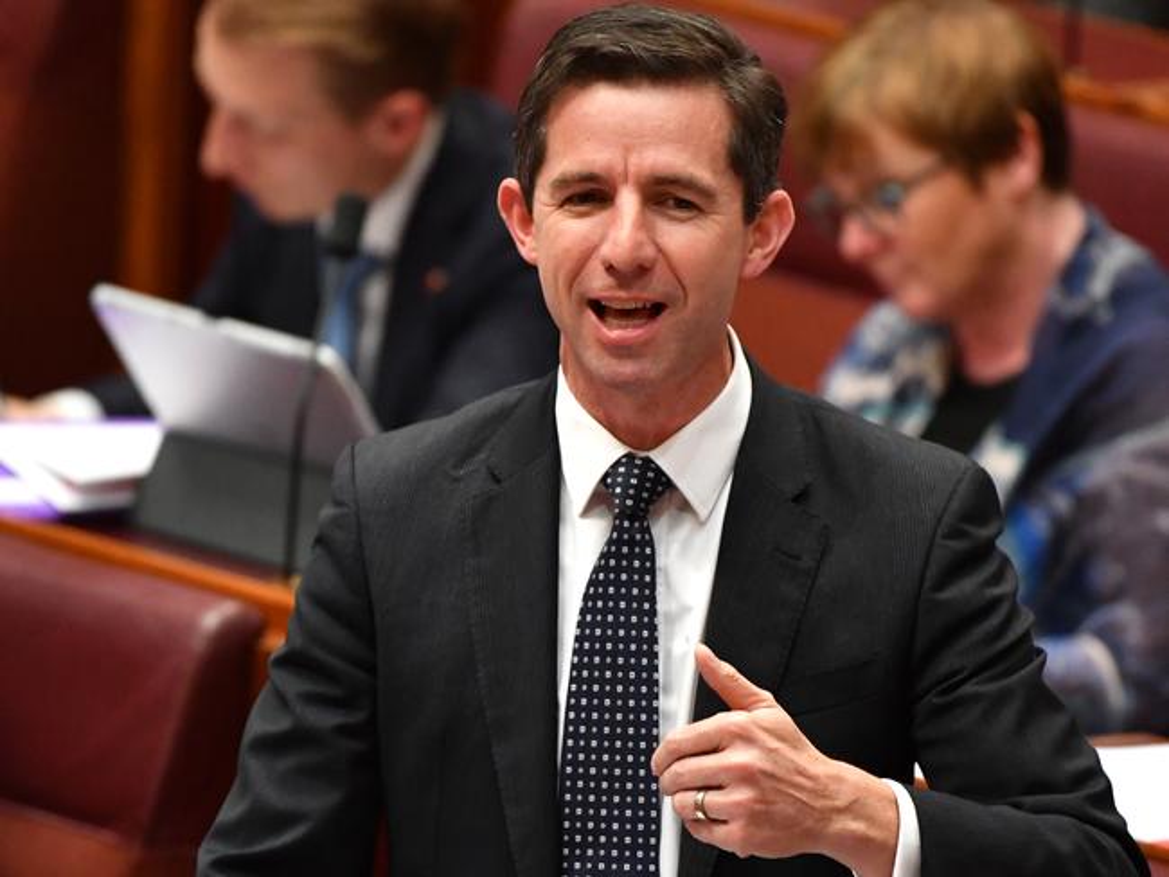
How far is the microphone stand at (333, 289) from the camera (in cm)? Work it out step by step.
Endpoints: (348, 194), (290, 576)
Physical size: about 27.9 cm
Apparent size = sqrt((348 - 290)^2 + (576 - 194)^2) = 386 px
Focal length: about 10470 px
Distance = focal length * physical size / apparent size = 10470 * 27.9 / 386 = 756.8 cm
